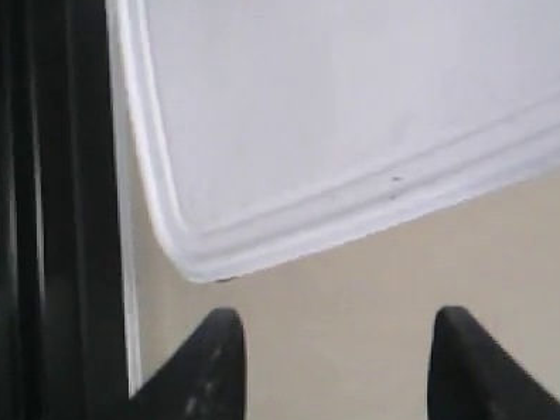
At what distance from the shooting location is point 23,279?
31.6cm

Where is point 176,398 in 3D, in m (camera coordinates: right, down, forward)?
(-0.013, 0.023, 0.089)

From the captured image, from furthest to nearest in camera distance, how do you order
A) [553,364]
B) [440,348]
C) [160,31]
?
1. [160,31]
2. [553,364]
3. [440,348]

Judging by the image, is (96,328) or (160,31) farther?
(96,328)

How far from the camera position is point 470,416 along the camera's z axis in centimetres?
9.2

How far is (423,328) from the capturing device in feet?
0.797

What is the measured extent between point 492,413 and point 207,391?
0.116 feet

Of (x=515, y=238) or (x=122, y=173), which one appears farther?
(x=122, y=173)

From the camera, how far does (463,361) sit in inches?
3.76

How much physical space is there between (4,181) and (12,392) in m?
0.090

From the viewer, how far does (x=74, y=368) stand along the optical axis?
318 millimetres

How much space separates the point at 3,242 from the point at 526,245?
220 millimetres

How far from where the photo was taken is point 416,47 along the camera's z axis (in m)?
0.201

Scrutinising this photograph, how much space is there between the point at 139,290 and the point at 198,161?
0.426 ft

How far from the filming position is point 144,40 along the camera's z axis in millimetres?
256

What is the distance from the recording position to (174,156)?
0.247 metres

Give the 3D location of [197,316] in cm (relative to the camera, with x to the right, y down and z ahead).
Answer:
(-3.8, 4.9, 33.3)

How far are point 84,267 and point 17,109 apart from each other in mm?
77

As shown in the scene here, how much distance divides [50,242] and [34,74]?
0.076 meters

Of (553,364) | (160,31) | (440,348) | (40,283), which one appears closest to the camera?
(440,348)

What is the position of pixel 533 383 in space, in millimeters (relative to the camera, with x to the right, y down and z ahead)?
(33, 23, 90)

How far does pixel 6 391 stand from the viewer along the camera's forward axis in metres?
0.310

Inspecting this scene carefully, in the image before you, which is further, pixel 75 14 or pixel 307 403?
pixel 75 14
